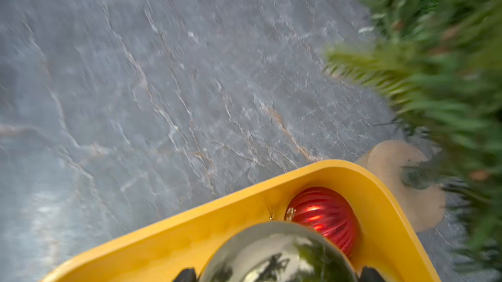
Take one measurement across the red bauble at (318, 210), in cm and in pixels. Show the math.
Actual span ≈ 5.5 cm
Opposite edges: (294, 196), (358, 234)
Span in pixels = sqrt((358 - 294)^2 + (234 - 196)^2) = 74 px
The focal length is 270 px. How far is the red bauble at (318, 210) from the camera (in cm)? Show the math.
Distance = focal length * actual span / span in pixels = 270 * 5.5 / 74 = 20.1 cm
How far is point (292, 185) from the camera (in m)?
0.200
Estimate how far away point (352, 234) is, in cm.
20.1
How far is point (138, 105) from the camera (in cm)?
25.4
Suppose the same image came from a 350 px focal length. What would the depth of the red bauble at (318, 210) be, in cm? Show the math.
Distance = focal length * actual span / span in pixels = 350 * 5.5 / 74 = 26.0 cm
